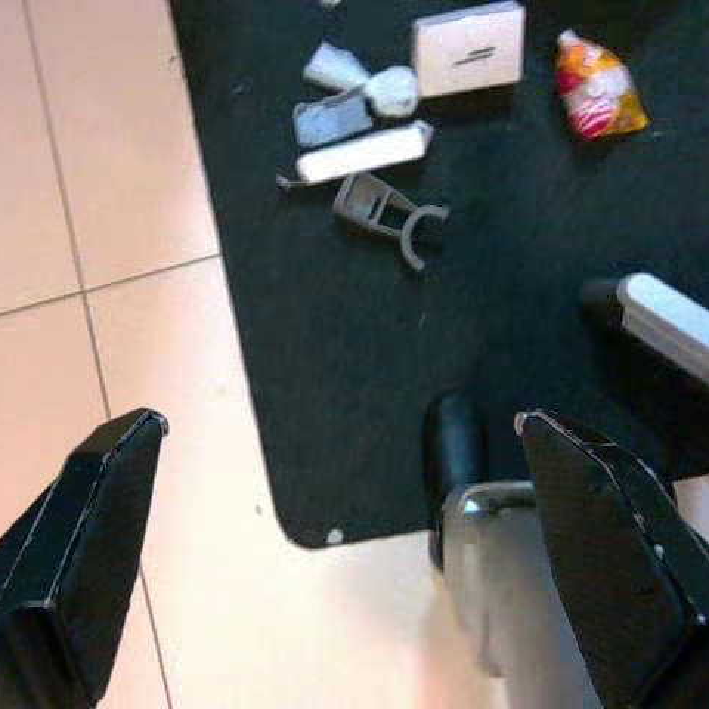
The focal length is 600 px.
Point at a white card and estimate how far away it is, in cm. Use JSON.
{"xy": [466, 50], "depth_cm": 60.2}
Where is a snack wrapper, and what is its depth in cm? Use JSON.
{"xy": [593, 80], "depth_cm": 59.6}
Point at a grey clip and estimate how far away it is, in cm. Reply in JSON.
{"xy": [364, 198], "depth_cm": 65.1}
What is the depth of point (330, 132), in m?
0.665
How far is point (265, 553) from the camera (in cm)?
68.9
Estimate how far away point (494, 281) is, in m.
0.651
